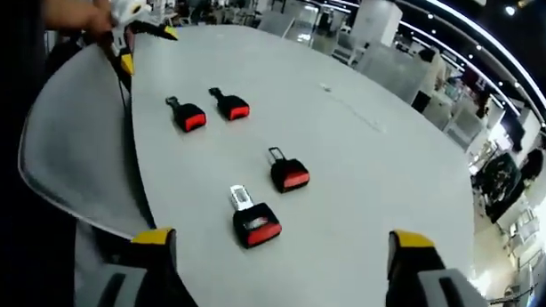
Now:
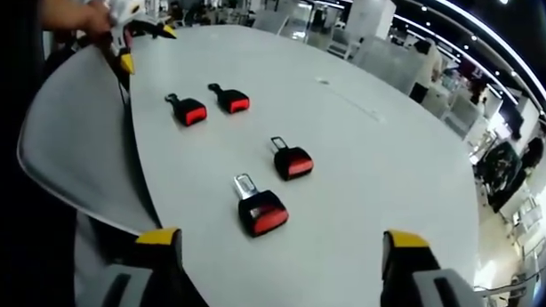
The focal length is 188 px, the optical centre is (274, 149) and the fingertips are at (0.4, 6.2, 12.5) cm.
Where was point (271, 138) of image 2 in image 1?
[269, 148]
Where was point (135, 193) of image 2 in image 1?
[133, 200]
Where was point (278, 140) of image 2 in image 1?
[276, 150]
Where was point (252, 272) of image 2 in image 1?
[245, 282]
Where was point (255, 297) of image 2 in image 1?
[248, 306]
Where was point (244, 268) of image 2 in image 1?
[238, 278]
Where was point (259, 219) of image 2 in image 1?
[252, 231]
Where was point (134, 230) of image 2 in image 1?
[132, 237]
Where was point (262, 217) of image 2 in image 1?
[256, 230]
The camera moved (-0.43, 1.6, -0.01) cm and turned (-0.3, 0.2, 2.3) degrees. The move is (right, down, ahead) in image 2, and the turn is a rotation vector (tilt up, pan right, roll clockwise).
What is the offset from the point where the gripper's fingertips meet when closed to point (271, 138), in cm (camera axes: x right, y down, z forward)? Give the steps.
Same point in image 1: (269, 148)
Lens distortion: small
With the camera's turn undone = (269, 148) rotated by (0.3, -0.2, -2.3) degrees = (268, 147)
Disparity in y = 147 - 138 = 9 px, too small to triangulate
Depth ~ 32.8 cm
Right of the camera = (x - centre x) * depth / focal length = (271 - 274) * 32.8 / 188 = -0.5 cm
Down from the camera = (y - centre y) * depth / focal length = (138 - 149) * 32.8 / 188 = -1.9 cm
Offset = (right, down, depth) - fingertips = (-0.5, -1.9, 32.8) - (0.4, 6.2, 12.5) = (-0.9, -8.1, 20.3) cm
If I closed now, would that point be between the fingertips? no
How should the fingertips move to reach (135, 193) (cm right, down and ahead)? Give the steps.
Same point in image 1: (133, 200)
Lens distortion: too large to triangulate
Depth ~ 21.3 cm
Right of the camera ~ -20.1 cm
Down from the camera ~ 6.3 cm
Offset = (right, down, depth) - fingertips = (-20.1, 6.3, 21.3) - (0.4, 6.2, 12.5) = (-20.5, 0.1, 8.8) cm
If I closed now, would that point be between the fingertips? no
